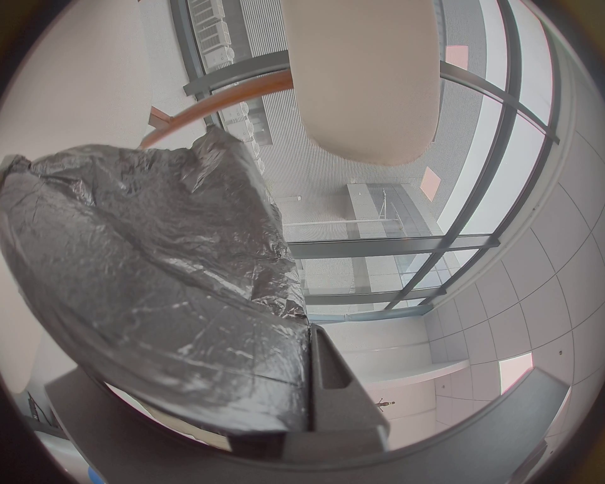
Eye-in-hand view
- How distant is pixel (388, 336) from pixel (420, 350), in m?
- 0.91 m.
- Tell me how far into the scene pixel (331, 225) sits, measured from the camera. Answer in m.
- 1.46 m.
- Okay, pixel (364, 247) versus pixel (436, 308): which one's closer to the camera?
- Pixel (364, 247).
- Is the camera more than 4.8 m away from pixel (420, 350)? Return a boolean.
- False
- How far away does pixel (388, 336) sit from the point where this was shot, in m?
- 3.07 m.
- How far is pixel (343, 317) from me, looking through this camera, in m?
- 3.24 m.
- How far away from the viewer does pixel (362, 316) sit, in m?
- 3.22 m.
